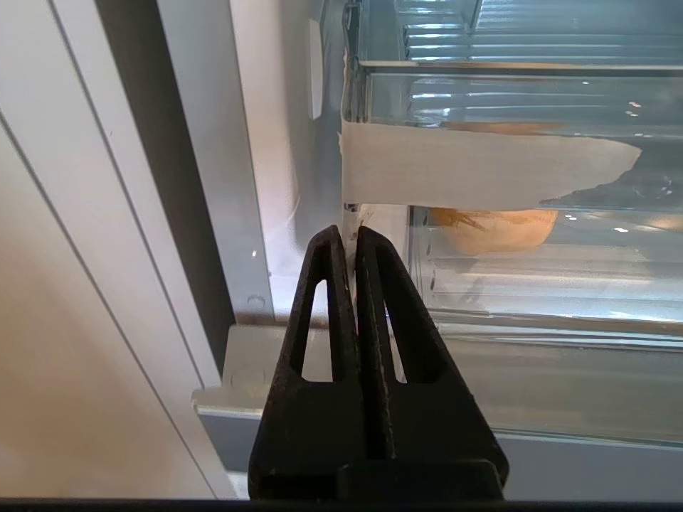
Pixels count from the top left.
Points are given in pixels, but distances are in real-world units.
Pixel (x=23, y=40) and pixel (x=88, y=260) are 0.15 meters apart.
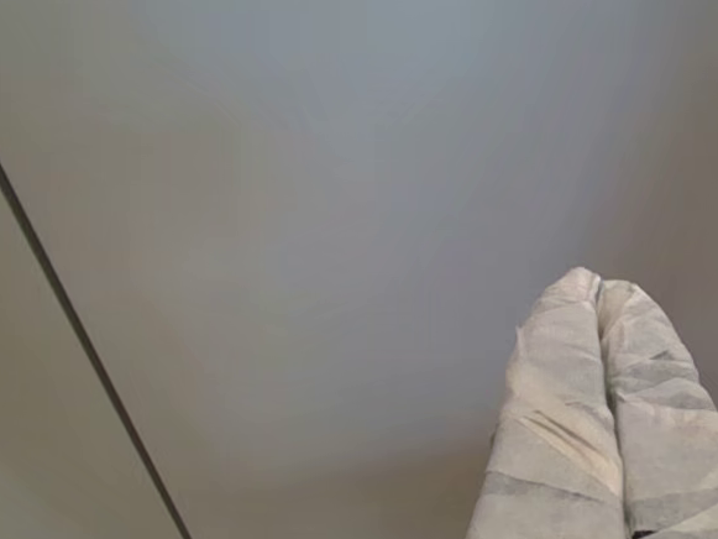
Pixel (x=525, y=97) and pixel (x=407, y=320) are 0.14 meters apart.
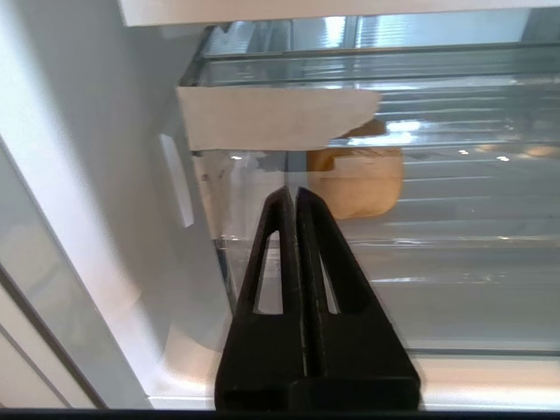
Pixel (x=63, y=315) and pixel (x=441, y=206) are 0.19 meters apart.
